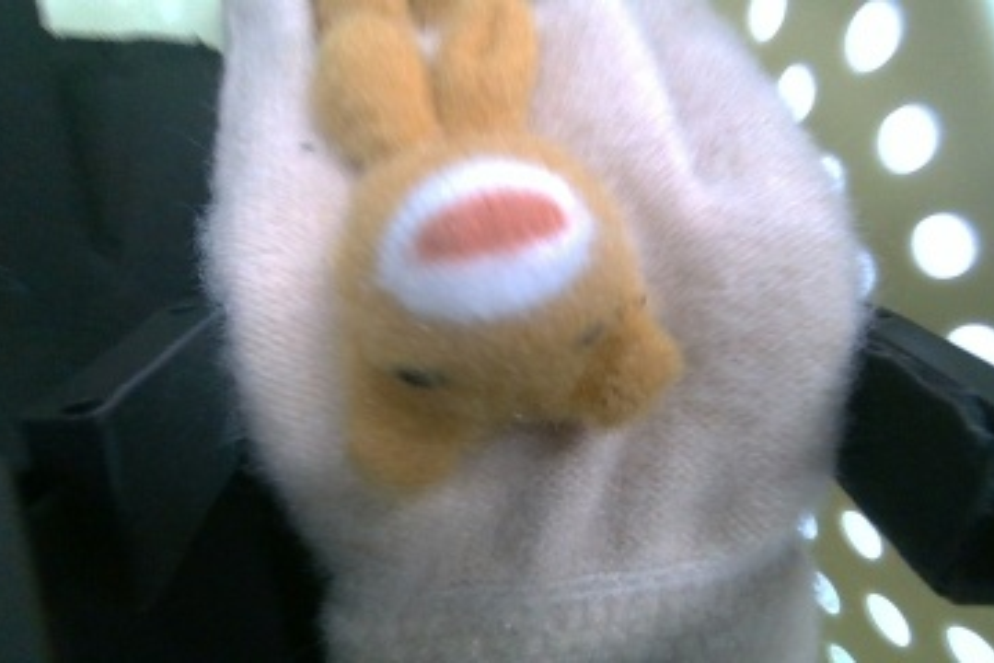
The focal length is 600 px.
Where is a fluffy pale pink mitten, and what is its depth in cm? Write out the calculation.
Pixel: (672, 457)
Edge pixels: (230, 331), (860, 331)
Apparent size = 860 - 230 = 630 px
Real size ≈ 8.3 cm
Distance = focal length · real size / apparent size = 600 · 8.3 / 630 = 7.9 cm
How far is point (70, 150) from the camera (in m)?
0.102
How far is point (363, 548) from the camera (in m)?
0.080
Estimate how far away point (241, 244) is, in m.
0.083
